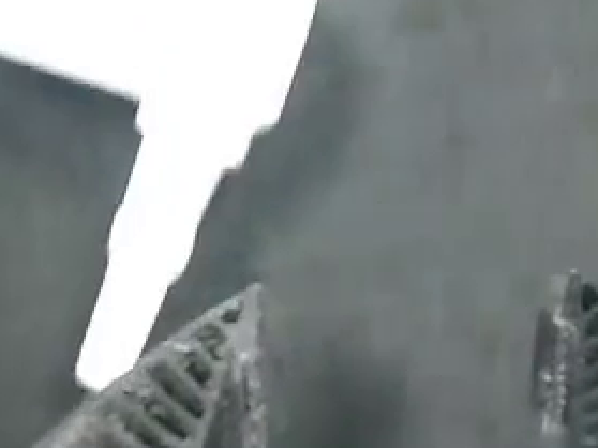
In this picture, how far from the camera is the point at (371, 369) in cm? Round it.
15
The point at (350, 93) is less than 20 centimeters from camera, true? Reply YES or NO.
YES
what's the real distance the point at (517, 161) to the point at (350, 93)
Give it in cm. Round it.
3
